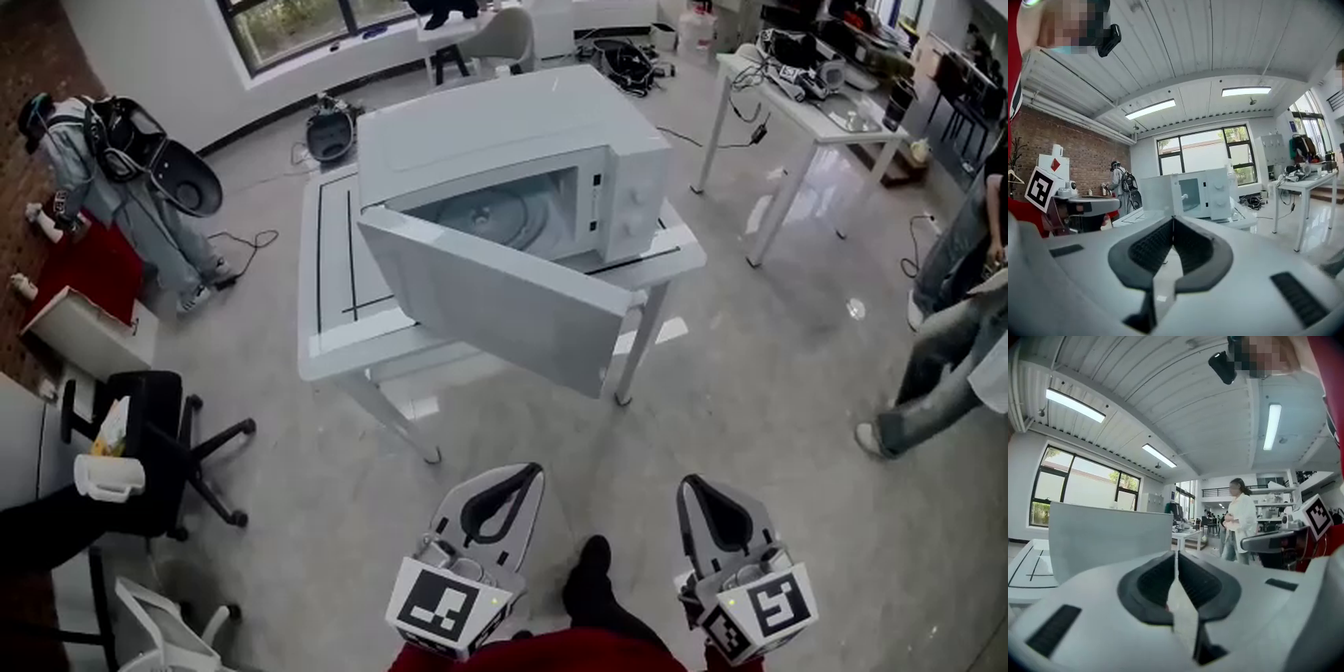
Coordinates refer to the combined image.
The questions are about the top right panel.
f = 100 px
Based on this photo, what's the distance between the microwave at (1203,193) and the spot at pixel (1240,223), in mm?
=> 223 millimeters
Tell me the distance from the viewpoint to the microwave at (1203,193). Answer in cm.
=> 49.4 centimeters
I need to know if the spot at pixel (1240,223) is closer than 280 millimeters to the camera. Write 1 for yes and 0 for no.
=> 0
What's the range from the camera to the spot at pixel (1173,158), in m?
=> 3.820 meters
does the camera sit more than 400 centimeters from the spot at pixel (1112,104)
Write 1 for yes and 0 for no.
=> 0
